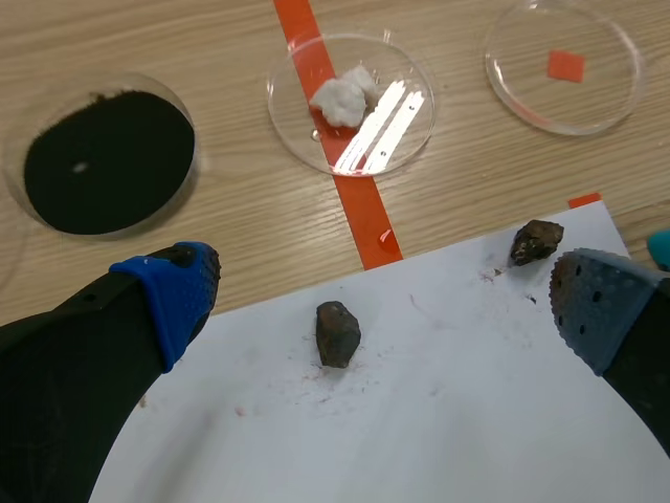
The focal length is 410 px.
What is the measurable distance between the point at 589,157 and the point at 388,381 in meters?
0.17

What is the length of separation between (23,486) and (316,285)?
146 millimetres

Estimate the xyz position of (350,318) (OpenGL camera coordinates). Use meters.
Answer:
(0.005, -0.026, -0.182)

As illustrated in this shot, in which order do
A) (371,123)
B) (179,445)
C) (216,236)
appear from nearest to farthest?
(179,445) < (216,236) < (371,123)

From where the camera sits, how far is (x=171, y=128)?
0.695 ft

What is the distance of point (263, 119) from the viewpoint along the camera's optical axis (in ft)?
0.73

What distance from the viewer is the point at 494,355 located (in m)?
0.19

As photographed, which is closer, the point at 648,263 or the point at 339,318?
the point at 339,318

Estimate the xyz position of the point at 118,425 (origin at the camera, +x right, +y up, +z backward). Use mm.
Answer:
(-43, -33, -80)

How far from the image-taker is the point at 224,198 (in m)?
0.21

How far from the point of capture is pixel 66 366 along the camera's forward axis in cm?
6.6

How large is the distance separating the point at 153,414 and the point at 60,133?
0.15 meters

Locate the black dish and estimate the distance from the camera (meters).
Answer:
(110, 159), 0.206 meters

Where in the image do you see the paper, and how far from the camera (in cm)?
(440, 420), 18.4 cm

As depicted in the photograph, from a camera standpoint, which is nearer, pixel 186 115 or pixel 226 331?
pixel 226 331

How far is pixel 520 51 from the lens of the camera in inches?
9.68

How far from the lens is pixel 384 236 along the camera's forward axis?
207 millimetres

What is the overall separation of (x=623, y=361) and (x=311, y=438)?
0.428 ft

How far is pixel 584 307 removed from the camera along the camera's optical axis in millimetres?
96
